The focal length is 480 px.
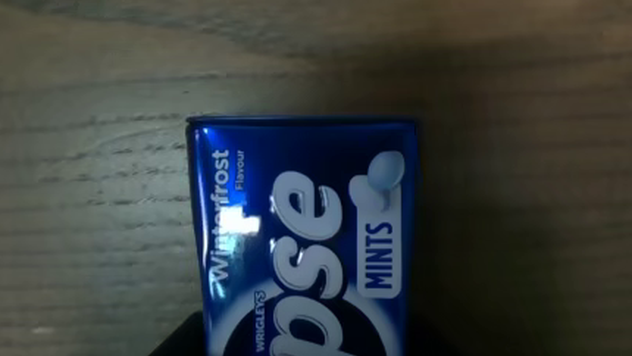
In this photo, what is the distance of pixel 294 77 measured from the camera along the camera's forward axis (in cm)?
9.8

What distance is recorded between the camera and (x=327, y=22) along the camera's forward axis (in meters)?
0.10

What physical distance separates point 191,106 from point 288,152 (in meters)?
0.04

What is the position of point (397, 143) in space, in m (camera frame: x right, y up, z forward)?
(0.012, 0.005, 0.072)

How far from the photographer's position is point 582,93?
9.6cm

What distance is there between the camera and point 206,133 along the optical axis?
7.3 cm

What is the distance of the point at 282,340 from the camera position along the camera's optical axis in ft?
0.23

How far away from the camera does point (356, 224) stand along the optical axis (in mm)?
71

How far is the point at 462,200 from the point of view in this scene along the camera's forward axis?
0.319ft

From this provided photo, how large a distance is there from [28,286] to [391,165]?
0.08 meters

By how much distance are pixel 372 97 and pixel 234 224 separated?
4.2 centimetres

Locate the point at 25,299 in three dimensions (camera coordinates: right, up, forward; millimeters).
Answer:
(-60, -25, 100)

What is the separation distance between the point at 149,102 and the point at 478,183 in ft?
0.23

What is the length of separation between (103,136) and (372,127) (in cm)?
5.8

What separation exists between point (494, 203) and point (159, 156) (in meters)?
0.07

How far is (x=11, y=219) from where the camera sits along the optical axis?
9.9cm

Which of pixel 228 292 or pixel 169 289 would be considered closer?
pixel 228 292

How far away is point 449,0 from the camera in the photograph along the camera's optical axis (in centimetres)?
9.7

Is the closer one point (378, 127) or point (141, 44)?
point (378, 127)

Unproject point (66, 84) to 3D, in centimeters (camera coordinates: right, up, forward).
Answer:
(-5.1, 1.9, 9.9)

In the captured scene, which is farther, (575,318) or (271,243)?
(575,318)
